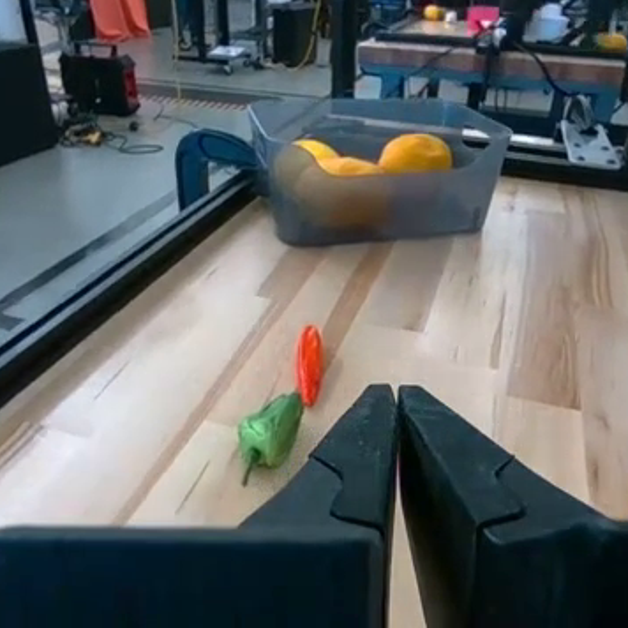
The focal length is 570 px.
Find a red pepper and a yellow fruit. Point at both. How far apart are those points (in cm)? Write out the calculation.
Red pepper: at (311, 353), depth ≈ 31.0 cm
Yellow fruit: at (417, 152), depth ≈ 50.3 cm
Offset in the image plane ≈ 18.3 cm
Depth offset = 50.3 − 31.0 = 19.3 cm
Total distance = √(offset in the image plane² + depth offset²) = √(18.3² + 19.3²) = 26.6 cm
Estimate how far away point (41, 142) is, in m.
3.397
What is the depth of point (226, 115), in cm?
413.6
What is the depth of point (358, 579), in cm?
3.5
